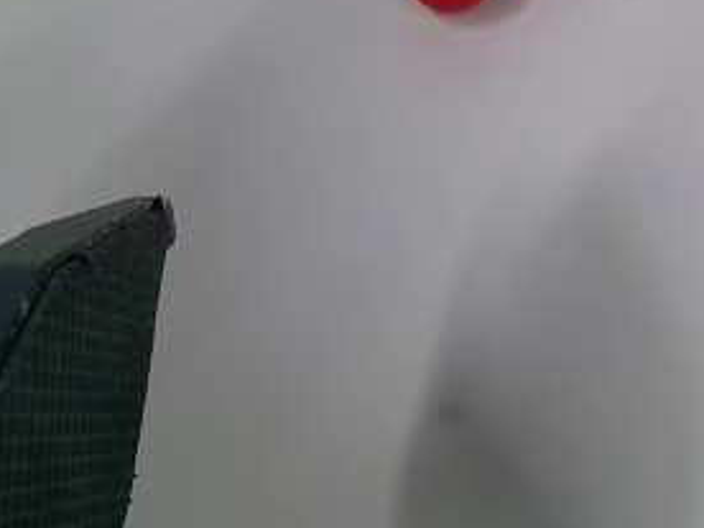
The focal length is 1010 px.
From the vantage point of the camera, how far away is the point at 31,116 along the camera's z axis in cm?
17.7

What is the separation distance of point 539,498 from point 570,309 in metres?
0.028

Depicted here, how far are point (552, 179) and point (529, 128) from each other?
0.45 inches

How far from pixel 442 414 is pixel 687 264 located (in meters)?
0.043

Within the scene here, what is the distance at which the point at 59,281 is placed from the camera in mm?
76

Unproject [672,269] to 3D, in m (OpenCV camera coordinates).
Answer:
(0.047, 0.001, 0.146)

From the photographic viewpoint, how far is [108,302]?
8.6 centimetres

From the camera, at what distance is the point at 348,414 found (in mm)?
138

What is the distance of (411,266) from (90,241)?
0.240 feet

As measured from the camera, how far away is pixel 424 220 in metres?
0.156

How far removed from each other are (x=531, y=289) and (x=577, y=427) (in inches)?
0.88

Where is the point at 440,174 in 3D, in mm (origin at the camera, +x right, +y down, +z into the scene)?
(14, -14, 162)

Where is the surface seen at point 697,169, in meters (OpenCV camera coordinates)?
(0.055, -0.015, 0.156)

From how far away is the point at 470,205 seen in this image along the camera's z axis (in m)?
0.157

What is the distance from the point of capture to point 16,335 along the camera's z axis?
2.76 inches

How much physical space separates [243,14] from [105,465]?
0.122m

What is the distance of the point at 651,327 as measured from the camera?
0.462 ft

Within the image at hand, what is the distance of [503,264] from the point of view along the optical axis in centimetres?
15.0
